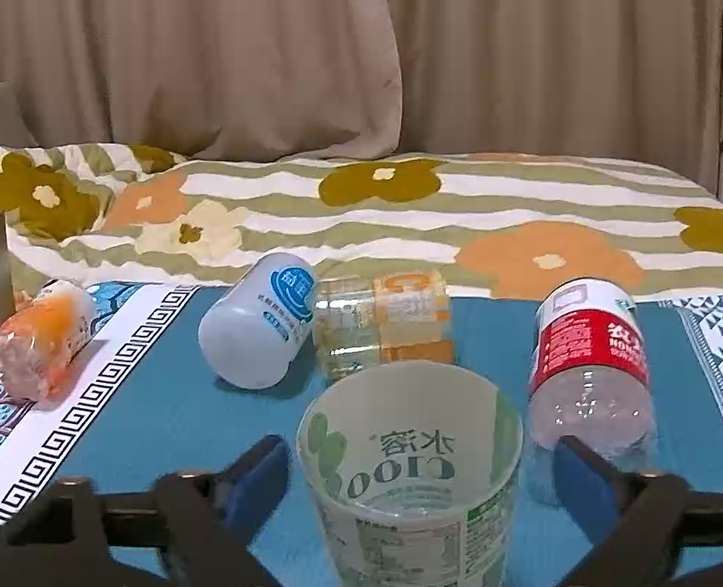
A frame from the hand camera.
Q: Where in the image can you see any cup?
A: (409,473)
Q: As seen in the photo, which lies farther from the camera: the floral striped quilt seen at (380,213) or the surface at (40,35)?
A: The surface at (40,35).
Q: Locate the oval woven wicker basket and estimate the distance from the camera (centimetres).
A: Not in this picture.
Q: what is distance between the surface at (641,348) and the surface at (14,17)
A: 187.8 cm.
